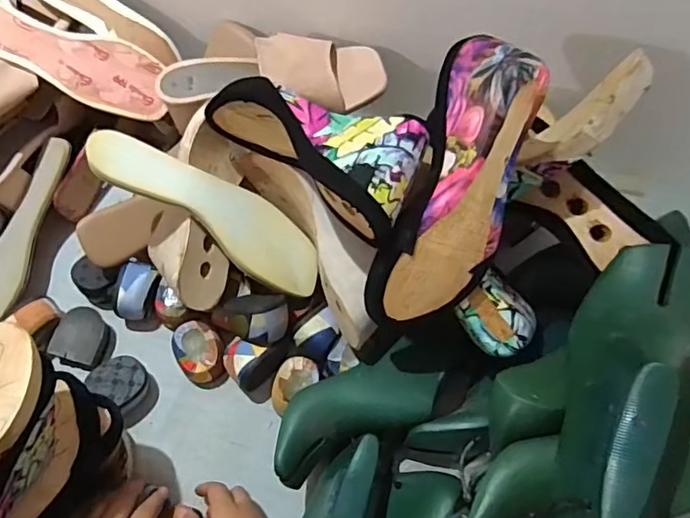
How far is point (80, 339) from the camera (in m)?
0.586
